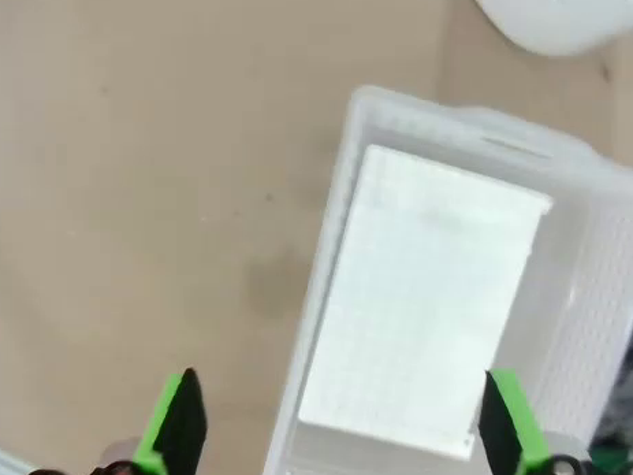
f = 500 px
Point <51, 91> is farther from the camera than point <487, 132> by 3 inches.
Looking through the camera, point <410, 435> is about 14 inches away.
Point <274, 215> and point <487, 132> sit about 6 inches from each other.
From the viewpoint of this photo, point <475, 88> is 13 inches away.
Measured point to point, point <78, 453> and point <410, 435> are 11 inches apart.
As the crow flies, point <51, 91> to point <475, 88> is 13 inches.
From the viewpoint of this photo, point <78, 453> is 15 inches away.
Along the camera's viewing axis, point <488, 244> is 14 inches out.
